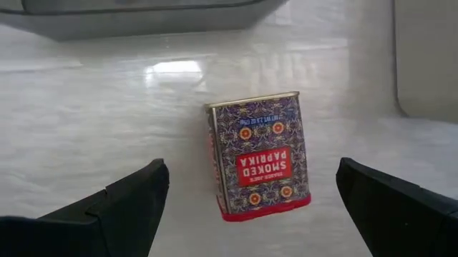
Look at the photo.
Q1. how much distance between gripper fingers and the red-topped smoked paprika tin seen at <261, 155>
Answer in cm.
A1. 4.9 centimetres

